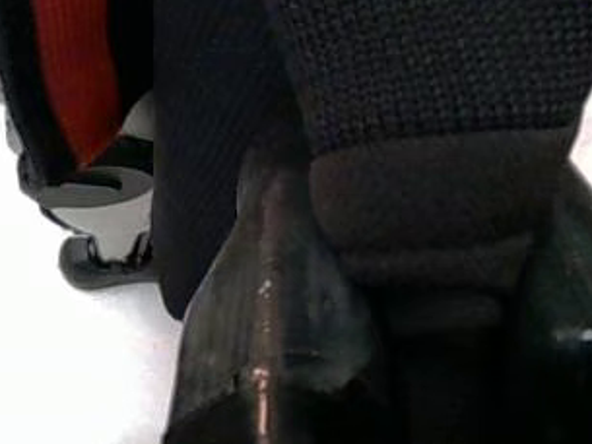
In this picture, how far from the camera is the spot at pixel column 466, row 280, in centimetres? 6.4
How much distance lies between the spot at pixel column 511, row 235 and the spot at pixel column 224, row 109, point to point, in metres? 0.051
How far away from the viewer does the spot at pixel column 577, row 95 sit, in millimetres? 61
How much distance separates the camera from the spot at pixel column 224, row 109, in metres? 0.104
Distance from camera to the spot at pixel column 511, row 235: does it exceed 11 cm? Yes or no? No.
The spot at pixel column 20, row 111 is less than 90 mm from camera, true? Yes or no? No.
